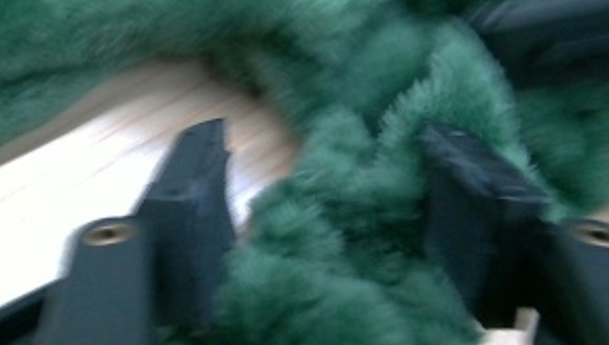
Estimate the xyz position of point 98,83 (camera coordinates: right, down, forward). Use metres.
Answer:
(-0.051, -0.022, 0.110)

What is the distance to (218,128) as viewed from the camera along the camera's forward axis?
0.091 m

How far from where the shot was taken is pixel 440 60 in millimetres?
94

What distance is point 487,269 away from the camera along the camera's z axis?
7.0 cm

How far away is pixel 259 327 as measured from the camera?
75 mm

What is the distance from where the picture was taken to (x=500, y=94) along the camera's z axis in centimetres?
9.1

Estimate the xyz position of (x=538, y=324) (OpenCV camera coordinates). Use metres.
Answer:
(0.033, 0.021, 0.067)

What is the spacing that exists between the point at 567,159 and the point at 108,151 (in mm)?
107

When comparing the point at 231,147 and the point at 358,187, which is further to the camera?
the point at 231,147

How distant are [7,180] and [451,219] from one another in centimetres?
9.1

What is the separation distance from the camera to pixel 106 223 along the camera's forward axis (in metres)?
0.066

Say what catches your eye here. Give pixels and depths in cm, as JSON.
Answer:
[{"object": "green garment", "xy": [337, 56], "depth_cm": 10.0}]

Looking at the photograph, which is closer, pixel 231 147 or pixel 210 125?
pixel 210 125

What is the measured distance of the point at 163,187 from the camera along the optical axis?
70 millimetres

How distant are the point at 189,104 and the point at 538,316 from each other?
88 millimetres

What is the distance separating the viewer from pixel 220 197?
0.265 ft

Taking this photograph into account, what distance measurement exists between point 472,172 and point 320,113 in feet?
0.117

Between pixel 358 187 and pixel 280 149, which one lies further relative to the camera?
pixel 280 149
